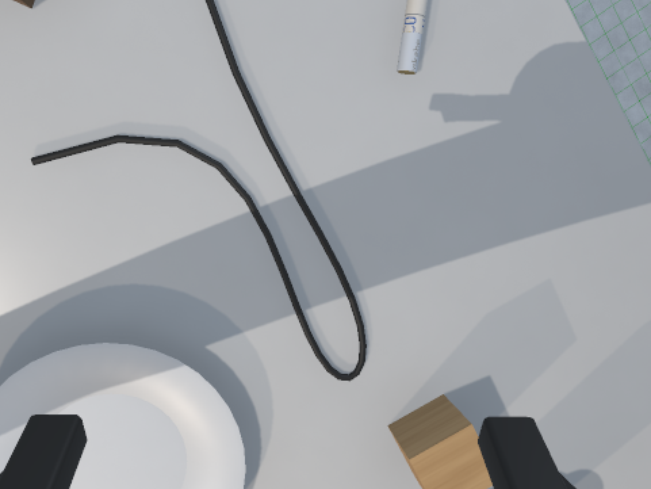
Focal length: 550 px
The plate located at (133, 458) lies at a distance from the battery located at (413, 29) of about 27.6 cm.
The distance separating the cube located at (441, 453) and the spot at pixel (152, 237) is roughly 19.1 cm.
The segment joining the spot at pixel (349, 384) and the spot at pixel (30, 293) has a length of 18.3 cm.
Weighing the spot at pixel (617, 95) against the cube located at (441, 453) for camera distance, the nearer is the cube located at (441, 453).
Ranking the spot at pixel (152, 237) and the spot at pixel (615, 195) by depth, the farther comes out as the spot at pixel (615, 195).
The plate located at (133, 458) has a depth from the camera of 30.2 cm.
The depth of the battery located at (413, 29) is 28.9 cm.
